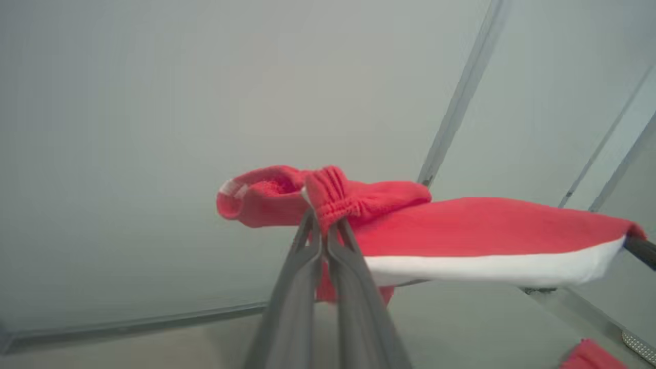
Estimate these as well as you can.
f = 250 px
How far does the spot at pixel (419, 313) lie from the point of view of this shot? Tell me briefly. 19.0 inches or so.
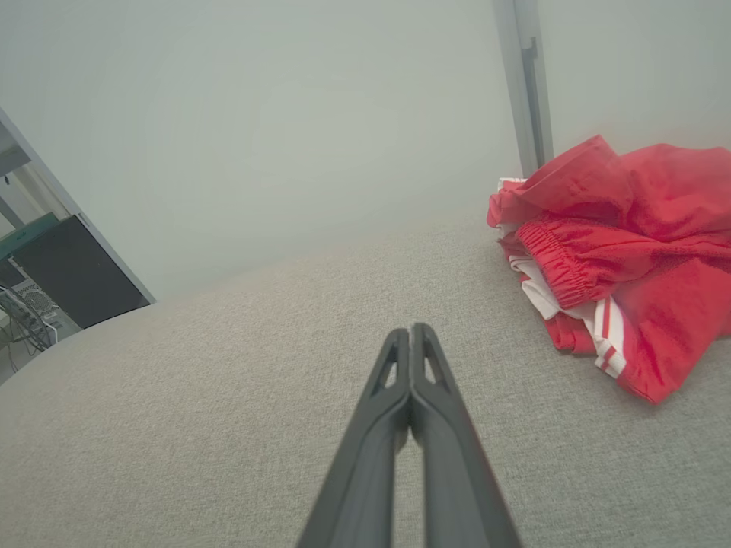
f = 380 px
How far does the spot at pixel (395, 141) lie from the point of view of this shot? Tell me briefly. 29.3 inches or so.
